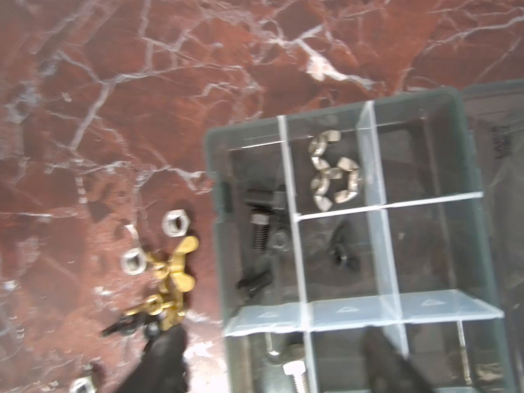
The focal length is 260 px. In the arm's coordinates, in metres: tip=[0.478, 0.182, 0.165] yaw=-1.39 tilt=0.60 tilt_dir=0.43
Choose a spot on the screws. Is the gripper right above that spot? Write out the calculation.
Screws: at (257, 215)
Where the gripper would land: (296, 265)
Gap right in the image ≈ -0.032 m
Gap up in the image ≈ 0.043 m
Image right, in the arm's axes = (cos(yaw), sin(yaw)) = (cos(-1.39), sin(-1.39)) = (0.180, -0.984)
Image up, in the arm's axes = (-sin(yaw), cos(yaw)) = (0.984, 0.180)
Move = gap right * image right + gap up * image up = -0.032 * (0.180, -0.984) + 0.043 * (0.984, 0.180) = (0.037, 0.039) m
Goal = tip + move = (0.478, 0.182) + (0.037, 0.039) = (0.515, 0.221) m
Distance to move = sqrt(0.037^2 + 0.039^2) = 0.054 m
Lined up (within 0.02 m)? 0.054 >= 0.02, so no
